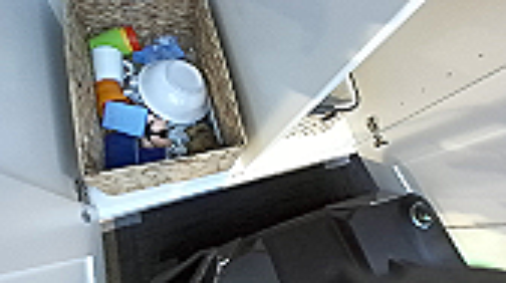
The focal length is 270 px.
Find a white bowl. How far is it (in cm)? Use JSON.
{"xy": [173, 91], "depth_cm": 63.2}
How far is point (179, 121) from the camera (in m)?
0.653
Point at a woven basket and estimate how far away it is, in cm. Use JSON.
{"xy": [158, 19], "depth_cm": 71.3}
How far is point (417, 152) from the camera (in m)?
0.702
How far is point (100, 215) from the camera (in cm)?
63.1
